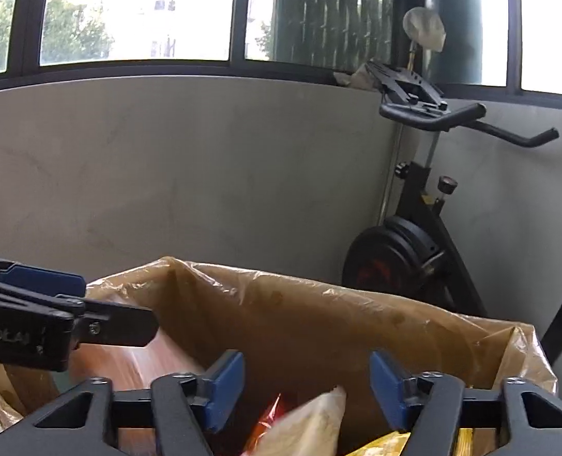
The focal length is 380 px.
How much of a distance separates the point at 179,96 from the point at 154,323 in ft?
3.454

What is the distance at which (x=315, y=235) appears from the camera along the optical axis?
142.7 centimetres

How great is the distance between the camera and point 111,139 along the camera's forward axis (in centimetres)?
103.9

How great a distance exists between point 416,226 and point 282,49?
0.860 metres

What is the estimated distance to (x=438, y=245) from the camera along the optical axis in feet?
3.347

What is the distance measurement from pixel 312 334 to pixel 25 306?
0.202 metres

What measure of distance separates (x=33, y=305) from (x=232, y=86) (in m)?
1.149

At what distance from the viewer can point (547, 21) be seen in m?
0.952

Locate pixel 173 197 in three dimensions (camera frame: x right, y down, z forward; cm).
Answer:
(-33.3, -9.8, 116.7)

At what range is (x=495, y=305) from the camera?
112.0cm

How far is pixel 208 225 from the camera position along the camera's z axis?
1.242 m

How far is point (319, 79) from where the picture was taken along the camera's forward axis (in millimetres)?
1388

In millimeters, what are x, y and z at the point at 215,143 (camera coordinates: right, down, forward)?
(-205, -267, 1185)

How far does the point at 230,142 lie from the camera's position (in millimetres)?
1206

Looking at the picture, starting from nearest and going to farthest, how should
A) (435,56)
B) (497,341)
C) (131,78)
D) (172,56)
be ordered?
(497,341), (131,78), (172,56), (435,56)

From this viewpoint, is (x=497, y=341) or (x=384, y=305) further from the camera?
(x=384, y=305)

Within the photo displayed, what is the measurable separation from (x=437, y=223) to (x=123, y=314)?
99.1 centimetres

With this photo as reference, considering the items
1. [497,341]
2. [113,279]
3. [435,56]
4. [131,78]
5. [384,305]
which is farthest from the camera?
[435,56]

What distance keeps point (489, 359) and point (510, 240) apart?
1.041 m

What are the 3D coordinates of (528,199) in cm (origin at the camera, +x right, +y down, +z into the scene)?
(74.0, -10.3, 99.6)

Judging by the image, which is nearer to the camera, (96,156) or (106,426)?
(106,426)

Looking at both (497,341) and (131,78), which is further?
(131,78)

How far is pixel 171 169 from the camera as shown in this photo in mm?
1143
